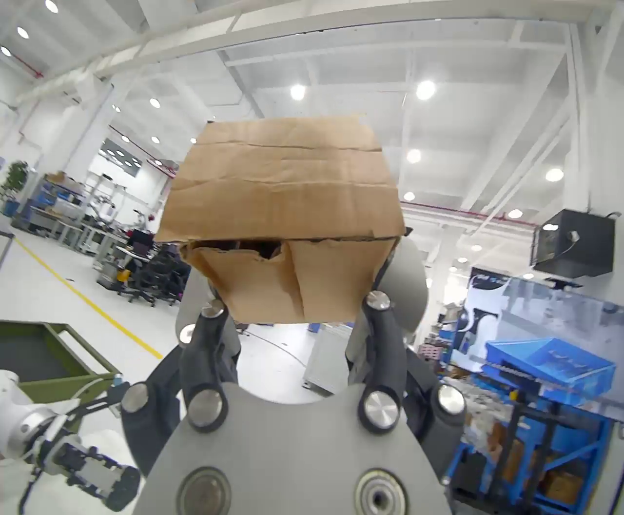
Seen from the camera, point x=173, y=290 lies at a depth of 14.9 feet.
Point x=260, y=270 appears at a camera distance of 0.3 feet.
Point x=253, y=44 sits 11.4 feet from the camera.
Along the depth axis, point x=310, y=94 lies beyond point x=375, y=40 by 4.3 feet.
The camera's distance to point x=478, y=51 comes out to 8.2 feet.
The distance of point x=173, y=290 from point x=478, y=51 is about 19.6 feet.
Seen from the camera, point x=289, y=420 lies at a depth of 0.2 feet.
